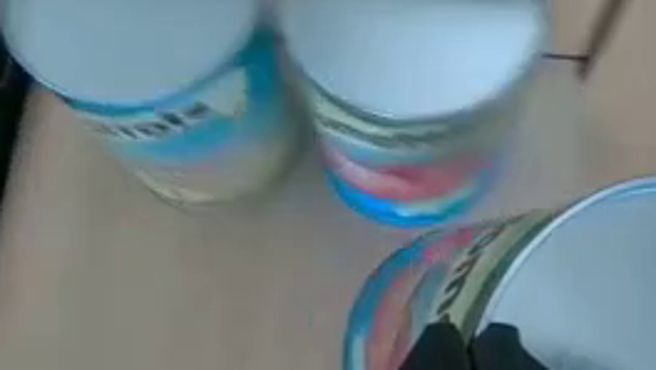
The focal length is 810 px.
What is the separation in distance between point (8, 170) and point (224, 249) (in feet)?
0.397

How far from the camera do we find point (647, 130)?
1.088ft

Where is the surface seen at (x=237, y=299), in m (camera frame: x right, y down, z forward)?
(-0.031, 0.040, 0.282)

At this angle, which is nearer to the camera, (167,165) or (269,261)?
(167,165)

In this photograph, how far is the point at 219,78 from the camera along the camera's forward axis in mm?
208

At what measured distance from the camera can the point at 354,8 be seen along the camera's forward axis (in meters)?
0.207

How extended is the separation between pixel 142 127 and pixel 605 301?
13.9 centimetres

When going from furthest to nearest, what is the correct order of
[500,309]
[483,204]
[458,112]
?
[483,204] > [458,112] > [500,309]

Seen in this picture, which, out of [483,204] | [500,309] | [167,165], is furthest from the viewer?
[483,204]

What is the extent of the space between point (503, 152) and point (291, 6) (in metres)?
0.090

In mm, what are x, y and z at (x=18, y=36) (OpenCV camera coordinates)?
(-78, -38, 214)

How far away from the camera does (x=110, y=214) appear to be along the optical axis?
298 mm

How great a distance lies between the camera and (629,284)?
11.3 centimetres

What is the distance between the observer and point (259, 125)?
0.800 feet

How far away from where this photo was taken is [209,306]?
28.3cm

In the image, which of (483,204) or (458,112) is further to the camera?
(483,204)

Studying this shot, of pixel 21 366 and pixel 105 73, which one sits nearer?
pixel 105 73

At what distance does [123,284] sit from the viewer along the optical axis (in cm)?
28.9

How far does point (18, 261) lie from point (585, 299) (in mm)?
238

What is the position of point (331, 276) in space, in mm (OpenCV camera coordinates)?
(2, 32, 281)

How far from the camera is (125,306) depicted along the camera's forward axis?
28.6 centimetres

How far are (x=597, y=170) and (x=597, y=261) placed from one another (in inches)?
8.99

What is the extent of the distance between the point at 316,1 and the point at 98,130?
2.72 inches
